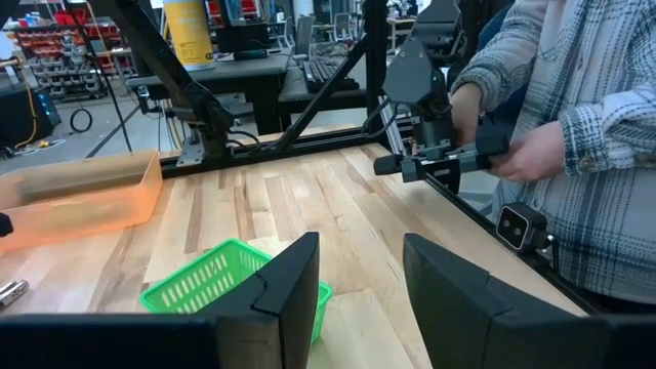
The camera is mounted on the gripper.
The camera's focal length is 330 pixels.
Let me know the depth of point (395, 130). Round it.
0.72 metres
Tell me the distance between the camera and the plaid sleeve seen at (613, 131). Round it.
0.32 metres
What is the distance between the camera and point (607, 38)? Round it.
0.35 metres
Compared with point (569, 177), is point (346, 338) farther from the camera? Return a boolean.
false
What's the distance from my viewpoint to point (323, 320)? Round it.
0.32 metres
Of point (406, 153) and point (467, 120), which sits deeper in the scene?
point (406, 153)
